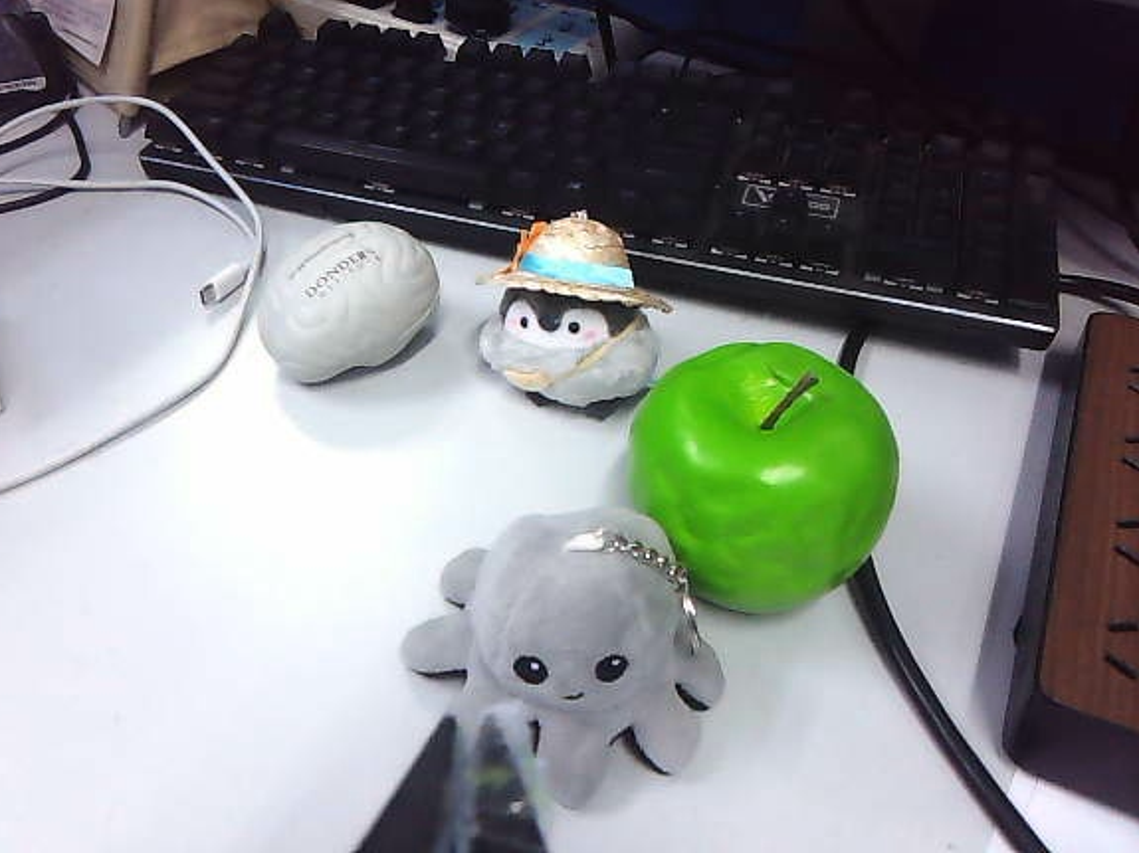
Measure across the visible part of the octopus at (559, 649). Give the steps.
Physical size ≈ 6.6 cm
Endpoints: (502, 534), (610, 750)
Size in the image = √((610 - 502)² + (750 - 534)²) = 241 px
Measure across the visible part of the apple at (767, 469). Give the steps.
Physical size ≈ 7.7 cm
Endpoints: (694, 358), (842, 581)
Size in the image = √((842 - 694)² + (581 - 358)²) = 268 px
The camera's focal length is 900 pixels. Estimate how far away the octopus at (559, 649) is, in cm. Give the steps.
Distance from the camera = focal length · physical size / size in the image = 900 · 6.6 / 241 = 24.6 cm
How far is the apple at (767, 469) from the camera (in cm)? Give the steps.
Distance from the camera = focal length · physical size / size in the image = 900 · 7.7 / 268 = 25.9 cm
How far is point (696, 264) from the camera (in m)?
0.38
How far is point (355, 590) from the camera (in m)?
0.29
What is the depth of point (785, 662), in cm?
27.6
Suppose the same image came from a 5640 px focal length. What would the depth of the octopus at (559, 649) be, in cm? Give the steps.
Distance from the camera = focal length · physical size / size in the image = 5640 · 6.6 / 241 = 154.5 cm
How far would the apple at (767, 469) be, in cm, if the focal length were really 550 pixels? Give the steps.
Distance from the camera = focal length · physical size / size in the image = 550 · 7.7 / 268 = 15.8 cm
